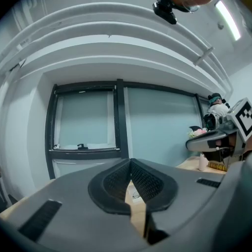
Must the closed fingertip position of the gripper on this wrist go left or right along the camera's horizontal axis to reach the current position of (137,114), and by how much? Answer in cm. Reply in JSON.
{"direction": "right", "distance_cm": 14.1}

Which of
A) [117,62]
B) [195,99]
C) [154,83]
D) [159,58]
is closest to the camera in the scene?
[117,62]

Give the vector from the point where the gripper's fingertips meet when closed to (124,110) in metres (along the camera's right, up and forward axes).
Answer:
(-0.030, 0.225, 0.710)

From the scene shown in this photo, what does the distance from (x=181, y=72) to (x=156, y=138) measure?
1.10 m

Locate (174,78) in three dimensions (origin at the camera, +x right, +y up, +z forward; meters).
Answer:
(0.698, 0.696, 0.829)

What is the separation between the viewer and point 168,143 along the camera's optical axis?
3.152ft

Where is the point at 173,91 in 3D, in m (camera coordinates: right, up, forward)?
(0.846, 0.611, 1.097)

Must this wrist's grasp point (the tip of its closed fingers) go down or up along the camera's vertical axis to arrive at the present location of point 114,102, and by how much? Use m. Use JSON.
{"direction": "up", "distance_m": 0.326}

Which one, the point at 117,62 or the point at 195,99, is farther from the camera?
the point at 195,99

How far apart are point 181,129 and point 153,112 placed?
23.45 inches

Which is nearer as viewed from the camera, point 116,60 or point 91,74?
point 116,60

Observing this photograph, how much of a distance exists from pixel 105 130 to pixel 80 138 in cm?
31.8

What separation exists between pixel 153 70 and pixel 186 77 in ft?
2.03

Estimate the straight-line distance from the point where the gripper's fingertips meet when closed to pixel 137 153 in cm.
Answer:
82.7

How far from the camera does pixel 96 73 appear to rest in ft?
2.44

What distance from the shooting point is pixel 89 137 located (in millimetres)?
817

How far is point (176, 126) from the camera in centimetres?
102.7

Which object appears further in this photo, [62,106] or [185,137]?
[185,137]

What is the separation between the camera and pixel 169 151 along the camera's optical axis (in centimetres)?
94.7

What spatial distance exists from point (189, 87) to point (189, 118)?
0.59 m

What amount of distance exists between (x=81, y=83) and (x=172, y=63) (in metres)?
1.31

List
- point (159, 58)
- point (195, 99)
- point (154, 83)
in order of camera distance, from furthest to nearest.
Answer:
point (195, 99), point (154, 83), point (159, 58)

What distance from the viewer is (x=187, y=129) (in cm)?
106.5

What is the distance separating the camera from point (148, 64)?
70.9 cm

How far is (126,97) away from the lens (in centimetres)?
95.6

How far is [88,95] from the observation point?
34.57 inches

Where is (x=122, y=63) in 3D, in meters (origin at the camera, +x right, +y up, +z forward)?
(-0.042, 0.661, 0.643)
